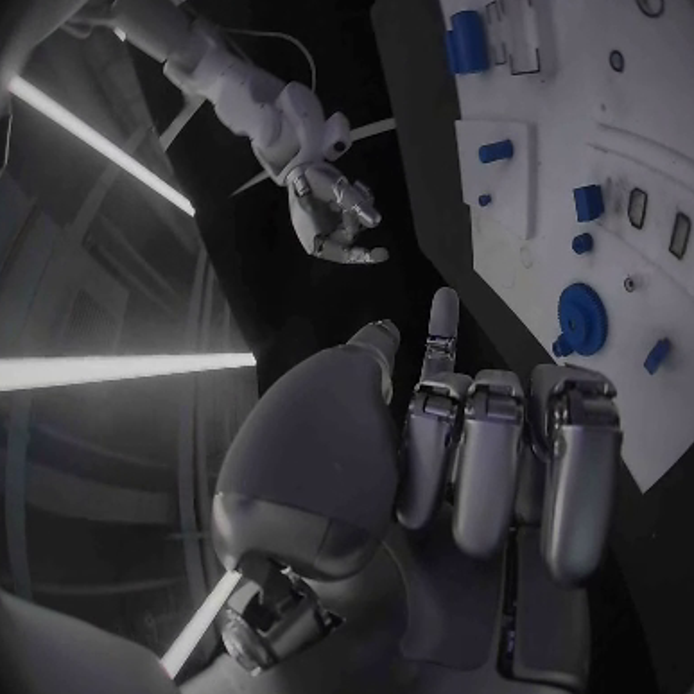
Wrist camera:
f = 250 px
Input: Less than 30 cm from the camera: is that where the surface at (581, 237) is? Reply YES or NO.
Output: YES
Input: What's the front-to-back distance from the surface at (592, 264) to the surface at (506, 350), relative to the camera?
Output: Looks like 23.9 cm.
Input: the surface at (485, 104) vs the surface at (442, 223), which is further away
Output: The surface at (442, 223), it's more distant.
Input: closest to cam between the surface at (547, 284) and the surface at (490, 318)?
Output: Pretty sure it's the surface at (547, 284).
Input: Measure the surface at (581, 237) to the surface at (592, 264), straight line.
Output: They're about 2.5 cm apart.
